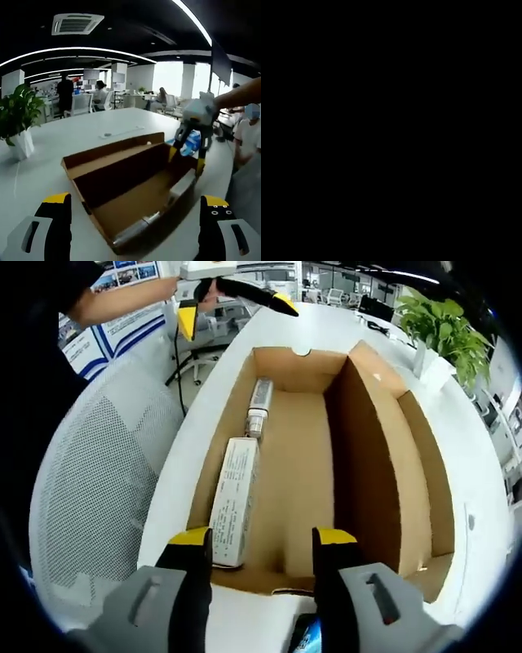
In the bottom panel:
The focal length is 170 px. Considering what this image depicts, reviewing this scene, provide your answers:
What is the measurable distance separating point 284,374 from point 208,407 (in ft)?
0.48

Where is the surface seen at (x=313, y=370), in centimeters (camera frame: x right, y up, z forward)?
(8.5, 13.6, 24.8)

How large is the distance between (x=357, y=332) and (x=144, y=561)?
97.5cm

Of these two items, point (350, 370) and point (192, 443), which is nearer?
point (350, 370)

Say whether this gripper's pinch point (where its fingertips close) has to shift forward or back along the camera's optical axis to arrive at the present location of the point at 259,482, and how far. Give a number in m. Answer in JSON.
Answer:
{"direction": "forward", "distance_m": 0.082}

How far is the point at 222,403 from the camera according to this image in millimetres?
297

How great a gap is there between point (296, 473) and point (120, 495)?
26.0 cm

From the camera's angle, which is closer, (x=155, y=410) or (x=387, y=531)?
(x=387, y=531)

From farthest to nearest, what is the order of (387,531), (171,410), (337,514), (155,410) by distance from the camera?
(171,410)
(155,410)
(337,514)
(387,531)

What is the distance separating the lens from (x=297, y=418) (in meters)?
0.26

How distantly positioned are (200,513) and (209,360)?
206.3 centimetres

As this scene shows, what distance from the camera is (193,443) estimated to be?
25.3 cm

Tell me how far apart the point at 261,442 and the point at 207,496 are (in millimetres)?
119

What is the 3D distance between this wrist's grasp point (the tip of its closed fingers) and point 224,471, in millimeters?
65

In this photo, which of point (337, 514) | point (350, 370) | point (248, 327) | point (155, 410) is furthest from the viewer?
point (248, 327)

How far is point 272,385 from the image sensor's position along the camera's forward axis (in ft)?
0.90

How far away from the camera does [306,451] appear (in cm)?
23.0

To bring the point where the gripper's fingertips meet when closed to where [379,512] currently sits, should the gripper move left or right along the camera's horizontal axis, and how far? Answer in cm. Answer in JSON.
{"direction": "right", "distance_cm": 9.2}

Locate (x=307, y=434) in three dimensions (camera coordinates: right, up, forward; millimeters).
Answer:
(66, 29, 244)

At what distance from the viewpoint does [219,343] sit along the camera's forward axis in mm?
1843

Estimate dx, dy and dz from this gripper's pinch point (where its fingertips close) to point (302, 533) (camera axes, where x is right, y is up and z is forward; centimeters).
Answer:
(3.4, -3.3, 4.6)

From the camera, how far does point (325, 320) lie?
619mm

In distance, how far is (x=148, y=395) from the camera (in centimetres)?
22.7

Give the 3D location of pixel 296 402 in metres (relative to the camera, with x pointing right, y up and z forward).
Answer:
(0.059, 0.088, 0.279)

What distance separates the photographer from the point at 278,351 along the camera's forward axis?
231 mm

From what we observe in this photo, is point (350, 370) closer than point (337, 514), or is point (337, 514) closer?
point (337, 514)

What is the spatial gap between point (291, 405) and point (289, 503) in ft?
0.53
